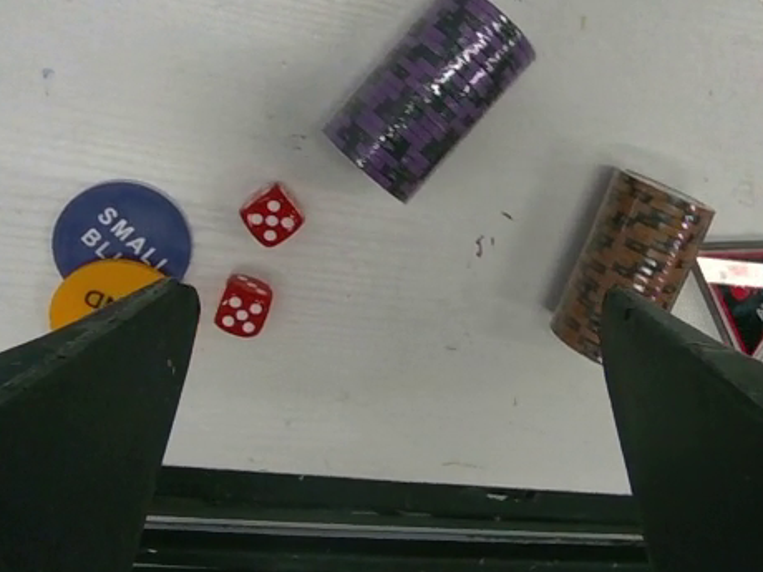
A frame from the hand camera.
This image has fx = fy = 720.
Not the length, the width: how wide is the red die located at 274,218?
1.9cm
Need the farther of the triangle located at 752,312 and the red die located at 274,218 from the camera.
the triangle
